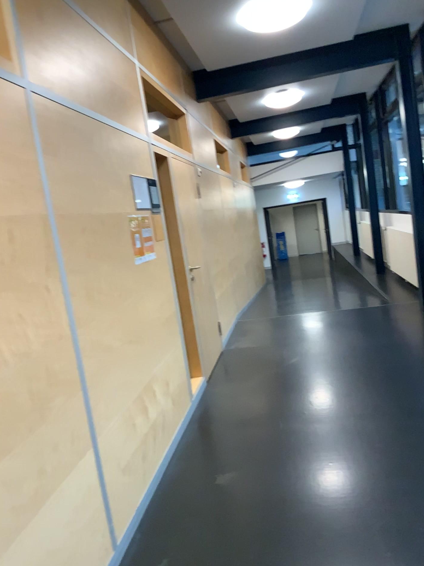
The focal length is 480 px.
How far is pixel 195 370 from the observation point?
432 cm

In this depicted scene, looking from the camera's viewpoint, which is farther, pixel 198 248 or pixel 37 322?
pixel 198 248

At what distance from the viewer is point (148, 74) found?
3.86m

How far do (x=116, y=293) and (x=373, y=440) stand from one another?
1707 millimetres

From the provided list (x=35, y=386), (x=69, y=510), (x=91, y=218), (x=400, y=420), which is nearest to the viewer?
(x=35, y=386)

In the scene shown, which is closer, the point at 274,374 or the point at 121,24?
the point at 121,24

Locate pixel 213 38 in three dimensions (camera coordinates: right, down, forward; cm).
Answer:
(2, -225, 438)

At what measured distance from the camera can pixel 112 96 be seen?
9.46 ft

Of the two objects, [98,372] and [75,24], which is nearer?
[98,372]

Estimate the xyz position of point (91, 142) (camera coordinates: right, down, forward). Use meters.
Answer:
(-0.63, -0.74, 2.52)

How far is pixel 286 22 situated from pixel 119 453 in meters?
3.73

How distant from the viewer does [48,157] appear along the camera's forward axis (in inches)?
79.3

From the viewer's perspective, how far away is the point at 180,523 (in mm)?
2323

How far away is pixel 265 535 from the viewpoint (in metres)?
2.15

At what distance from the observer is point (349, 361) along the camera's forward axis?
13.8ft

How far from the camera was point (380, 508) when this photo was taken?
7.24ft

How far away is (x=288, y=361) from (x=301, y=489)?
209 cm

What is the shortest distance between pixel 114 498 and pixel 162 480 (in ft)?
1.75

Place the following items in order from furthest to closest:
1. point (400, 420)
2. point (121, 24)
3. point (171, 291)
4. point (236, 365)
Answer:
1. point (236, 365)
2. point (171, 291)
3. point (121, 24)
4. point (400, 420)

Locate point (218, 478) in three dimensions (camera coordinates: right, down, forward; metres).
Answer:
(0.03, 1.08, 2.66)

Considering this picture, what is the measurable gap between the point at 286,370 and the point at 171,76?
117 inches

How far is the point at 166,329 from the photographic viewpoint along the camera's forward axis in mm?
3490

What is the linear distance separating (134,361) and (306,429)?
1.21 meters
